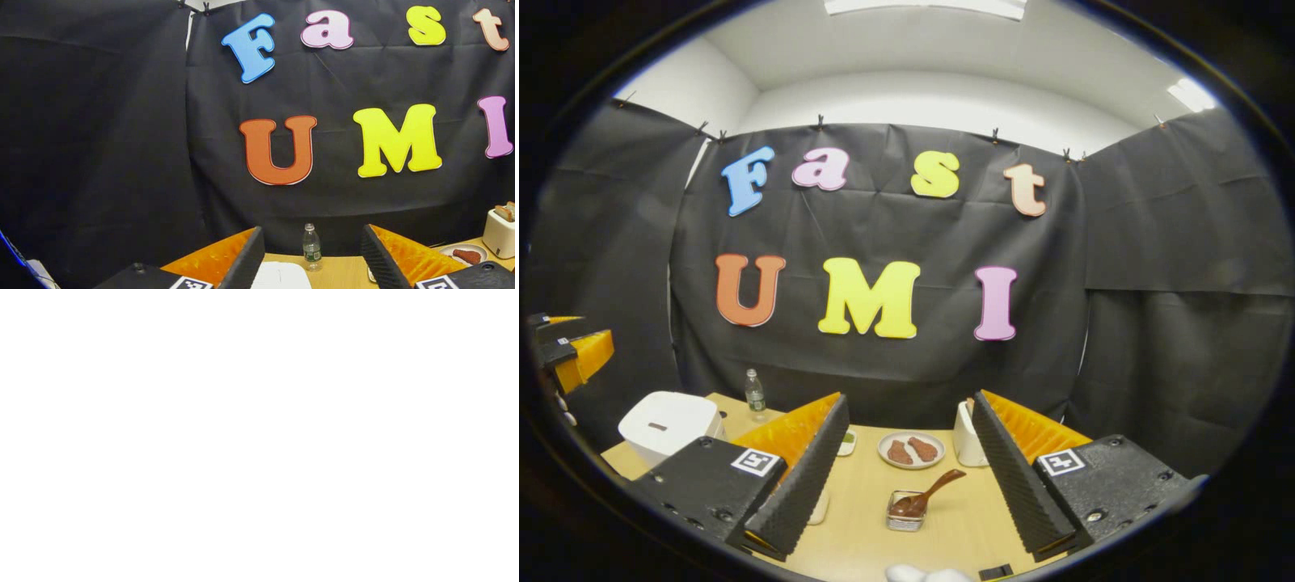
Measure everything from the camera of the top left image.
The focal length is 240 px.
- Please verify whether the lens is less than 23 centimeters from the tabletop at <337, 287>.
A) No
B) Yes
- A) No
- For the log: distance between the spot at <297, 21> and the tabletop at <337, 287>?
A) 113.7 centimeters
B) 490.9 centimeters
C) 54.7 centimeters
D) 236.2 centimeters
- A) 113.7 centimeters
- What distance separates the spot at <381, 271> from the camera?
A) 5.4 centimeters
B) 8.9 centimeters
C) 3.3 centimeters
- B) 8.9 centimeters
